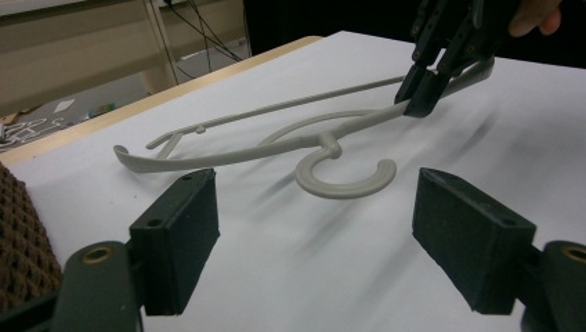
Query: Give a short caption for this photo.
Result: Grippers around a plastic clothes hanger
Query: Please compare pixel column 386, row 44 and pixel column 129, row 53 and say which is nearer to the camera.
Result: pixel column 386, row 44
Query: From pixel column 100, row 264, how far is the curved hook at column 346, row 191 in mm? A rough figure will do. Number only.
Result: 152
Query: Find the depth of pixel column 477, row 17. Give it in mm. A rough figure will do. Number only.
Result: 201
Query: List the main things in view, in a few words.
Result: clothes hanger, black grippers, white tabletop, brown woven item, cables, part of a hand
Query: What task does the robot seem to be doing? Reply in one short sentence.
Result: It seems to be handling a clothes hanger with its grippers.
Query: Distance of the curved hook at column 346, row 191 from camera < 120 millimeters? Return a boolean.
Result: False
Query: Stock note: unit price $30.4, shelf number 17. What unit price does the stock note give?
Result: $30.4
